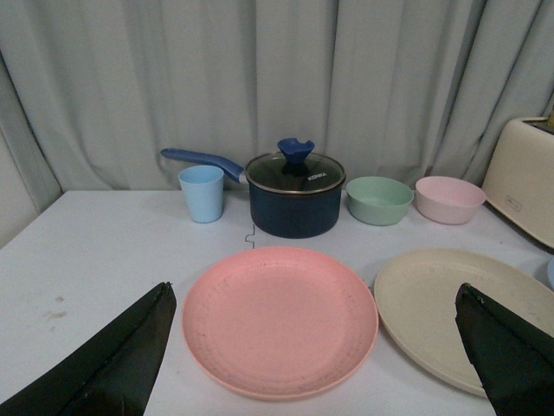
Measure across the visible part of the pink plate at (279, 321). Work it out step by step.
Actual span ≈ 21.9 cm
Edges: (181, 323), (377, 323)
Apparent span = 377 − 181 = 196 px
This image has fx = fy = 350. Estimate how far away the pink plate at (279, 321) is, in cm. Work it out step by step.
Depth = focal length × actual span ÷ apparent span = 350 × 21.9 ÷ 196 = 39.1 cm
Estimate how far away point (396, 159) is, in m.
0.674
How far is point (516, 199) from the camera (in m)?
0.587
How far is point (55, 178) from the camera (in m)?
0.683
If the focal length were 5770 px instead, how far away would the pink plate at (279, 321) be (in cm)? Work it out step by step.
Depth = focal length × actual span ÷ apparent span = 5770 × 21.9 ÷ 196 = 644.7 cm
